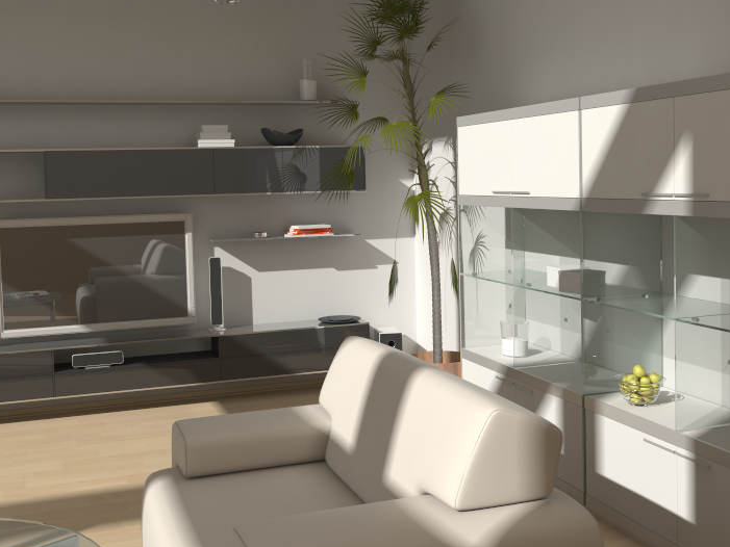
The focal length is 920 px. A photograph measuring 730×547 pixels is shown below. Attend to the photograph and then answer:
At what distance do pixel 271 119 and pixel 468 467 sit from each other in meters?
4.24

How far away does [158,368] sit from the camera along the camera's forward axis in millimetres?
5849

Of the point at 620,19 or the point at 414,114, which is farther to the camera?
the point at 414,114

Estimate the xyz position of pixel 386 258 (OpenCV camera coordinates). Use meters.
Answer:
(0.16, -0.11, 6.61)

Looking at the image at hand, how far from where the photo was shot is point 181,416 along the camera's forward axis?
575 cm

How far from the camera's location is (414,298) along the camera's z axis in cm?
671

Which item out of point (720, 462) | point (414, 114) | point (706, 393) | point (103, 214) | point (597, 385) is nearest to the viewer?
point (720, 462)

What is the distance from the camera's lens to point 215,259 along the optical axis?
6.07 meters

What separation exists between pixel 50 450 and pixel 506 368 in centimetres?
251

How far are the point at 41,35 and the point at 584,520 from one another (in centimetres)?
470

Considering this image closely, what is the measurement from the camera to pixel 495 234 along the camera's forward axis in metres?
5.07

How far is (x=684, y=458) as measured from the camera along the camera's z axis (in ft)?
10.9

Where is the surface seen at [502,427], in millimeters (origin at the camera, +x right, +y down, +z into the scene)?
(356, 399, 2412)

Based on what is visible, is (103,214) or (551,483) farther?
(103,214)

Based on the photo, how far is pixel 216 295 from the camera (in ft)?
20.0

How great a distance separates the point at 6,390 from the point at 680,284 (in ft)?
13.2

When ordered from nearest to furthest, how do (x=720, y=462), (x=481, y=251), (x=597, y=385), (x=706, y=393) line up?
1. (x=720, y=462)
2. (x=706, y=393)
3. (x=597, y=385)
4. (x=481, y=251)

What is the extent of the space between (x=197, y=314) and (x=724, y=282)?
12.3 ft

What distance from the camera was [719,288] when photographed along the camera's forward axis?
3.36 m

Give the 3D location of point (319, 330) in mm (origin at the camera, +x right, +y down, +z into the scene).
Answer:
(-304, 375, 6172)

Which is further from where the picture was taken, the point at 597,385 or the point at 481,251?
the point at 481,251

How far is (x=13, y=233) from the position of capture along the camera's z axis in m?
5.69

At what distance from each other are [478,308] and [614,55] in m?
1.57
